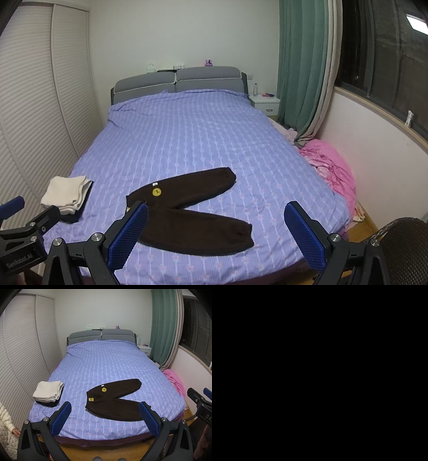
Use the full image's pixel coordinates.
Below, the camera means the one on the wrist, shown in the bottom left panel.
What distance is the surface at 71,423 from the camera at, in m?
0.516 metres
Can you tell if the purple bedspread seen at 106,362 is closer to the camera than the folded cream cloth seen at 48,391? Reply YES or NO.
NO
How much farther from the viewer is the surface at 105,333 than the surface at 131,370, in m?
0.854 metres
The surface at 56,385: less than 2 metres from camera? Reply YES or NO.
YES
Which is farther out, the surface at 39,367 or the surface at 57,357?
The surface at 57,357
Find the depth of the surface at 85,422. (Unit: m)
0.534 metres
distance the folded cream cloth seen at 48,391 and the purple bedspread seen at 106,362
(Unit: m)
0.833 metres
